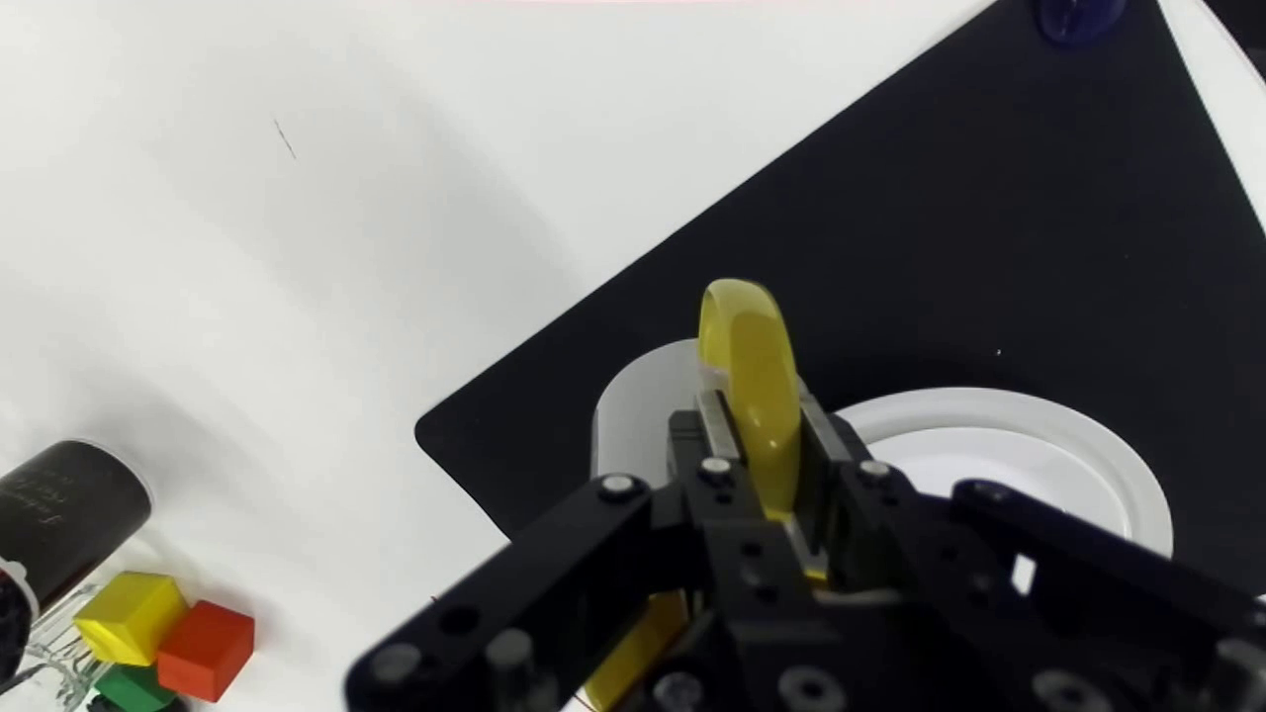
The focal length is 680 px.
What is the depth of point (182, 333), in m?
0.43
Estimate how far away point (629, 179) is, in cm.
33.6
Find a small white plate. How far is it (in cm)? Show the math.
Location: (955, 433)
Endpoints: (842, 409), (1163, 492)
Apparent size = √((1163 - 842)² + (492 - 409)²) = 332 px
Real size ≈ 16.5 cm
Depth = focal length × real size / apparent size = 680 × 16.5 / 332 = 33.8 cm
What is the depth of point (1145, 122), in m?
0.29
